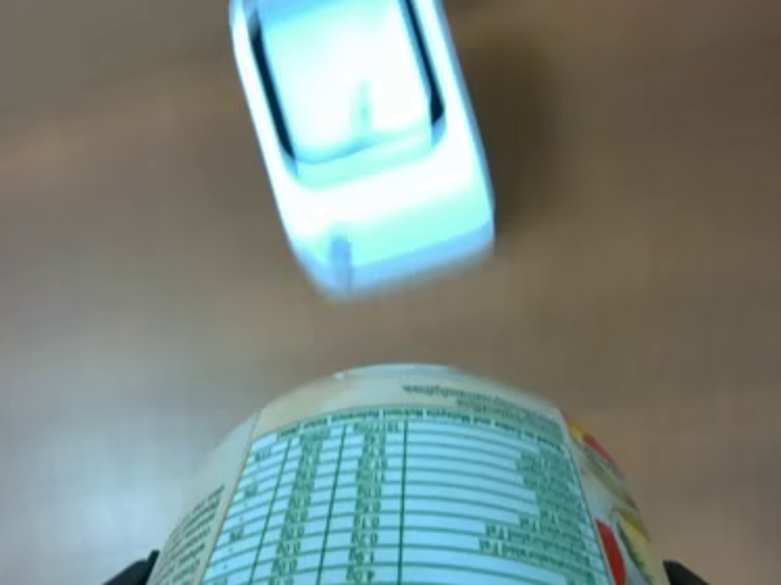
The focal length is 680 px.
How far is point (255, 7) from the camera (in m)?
0.294
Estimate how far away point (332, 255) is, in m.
0.304
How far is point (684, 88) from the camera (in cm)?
33.7
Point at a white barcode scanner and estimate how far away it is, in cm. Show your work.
Location: (342, 36)
Edges: (262, 146), (462, 90)
Size in pixels = sqrt((462 - 262)**2 + (146 - 90)**2) = 208 px
True size ~ 9.0 cm
Distance from the camera = focal length * true size / size in pixels = 680 * 9.0 / 208 = 29.4 cm
